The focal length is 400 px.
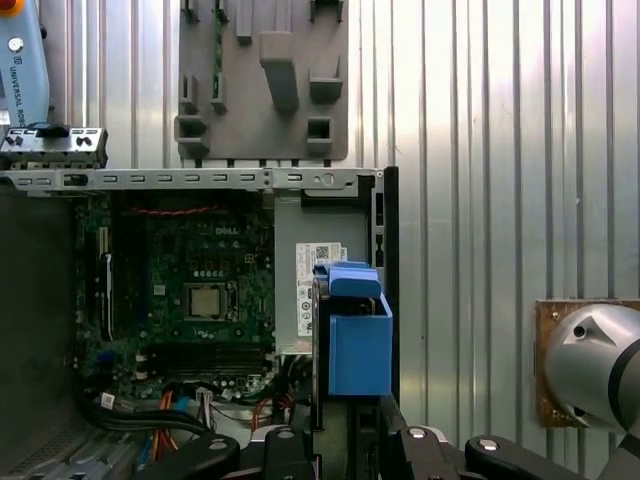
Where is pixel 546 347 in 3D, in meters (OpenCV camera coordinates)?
(0.277, 0.126, 0.479)

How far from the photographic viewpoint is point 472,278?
49.0cm

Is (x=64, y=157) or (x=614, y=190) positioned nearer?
(x=64, y=157)

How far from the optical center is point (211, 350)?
0.47 m

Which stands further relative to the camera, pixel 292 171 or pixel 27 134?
pixel 27 134

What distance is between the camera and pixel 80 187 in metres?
0.31

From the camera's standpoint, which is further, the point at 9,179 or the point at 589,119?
the point at 589,119

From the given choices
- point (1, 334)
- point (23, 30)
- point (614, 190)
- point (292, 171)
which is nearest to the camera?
point (292, 171)

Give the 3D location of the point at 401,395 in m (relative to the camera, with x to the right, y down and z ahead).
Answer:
(0.101, 0.188, 0.491)

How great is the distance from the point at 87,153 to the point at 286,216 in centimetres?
19.1

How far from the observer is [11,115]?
445mm

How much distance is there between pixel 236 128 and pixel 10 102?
25.4cm

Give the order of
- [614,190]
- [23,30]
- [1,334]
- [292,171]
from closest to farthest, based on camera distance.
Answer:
[292,171], [1,334], [23,30], [614,190]

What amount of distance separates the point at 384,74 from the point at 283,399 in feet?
1.34

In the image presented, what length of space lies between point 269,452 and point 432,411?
1.470 feet

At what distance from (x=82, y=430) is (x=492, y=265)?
0.51 m

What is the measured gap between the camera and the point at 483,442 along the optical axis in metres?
0.10

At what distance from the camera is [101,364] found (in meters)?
0.46

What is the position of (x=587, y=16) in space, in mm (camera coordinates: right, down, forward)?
(337, -288, 494)

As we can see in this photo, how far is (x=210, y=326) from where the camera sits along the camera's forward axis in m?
0.47

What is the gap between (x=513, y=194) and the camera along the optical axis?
1.609ft

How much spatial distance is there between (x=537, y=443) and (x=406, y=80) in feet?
1.59

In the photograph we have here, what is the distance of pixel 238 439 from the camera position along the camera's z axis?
450 mm
